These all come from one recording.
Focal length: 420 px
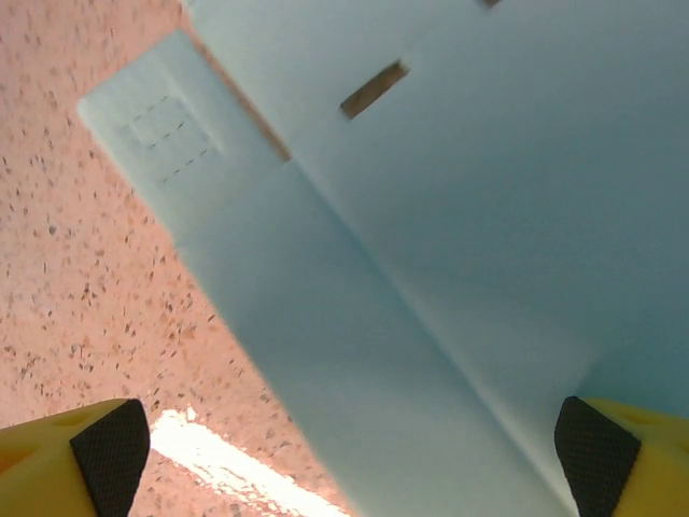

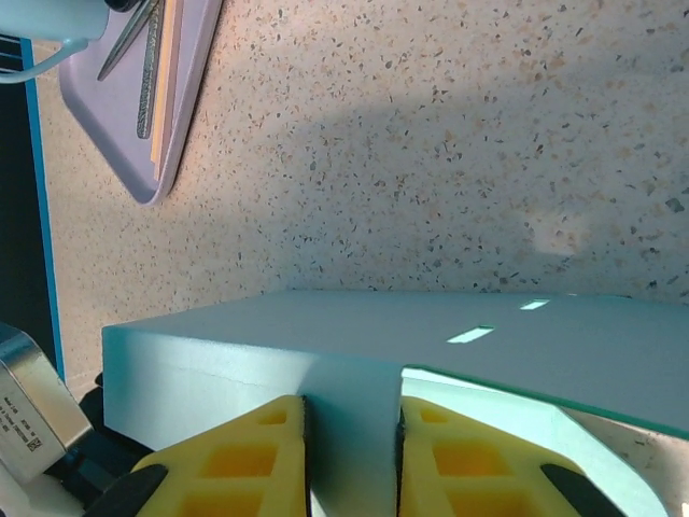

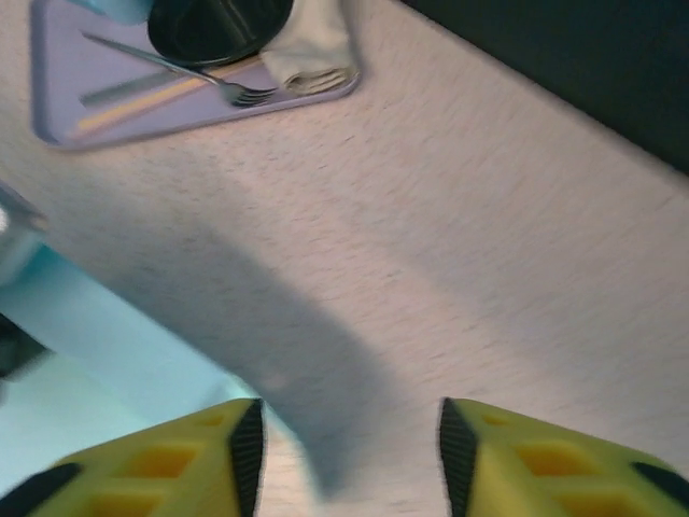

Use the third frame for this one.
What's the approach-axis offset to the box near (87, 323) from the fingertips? 10.8cm
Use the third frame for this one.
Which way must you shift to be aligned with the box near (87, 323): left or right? Left
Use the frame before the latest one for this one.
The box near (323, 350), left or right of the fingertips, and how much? Left by 0.6cm
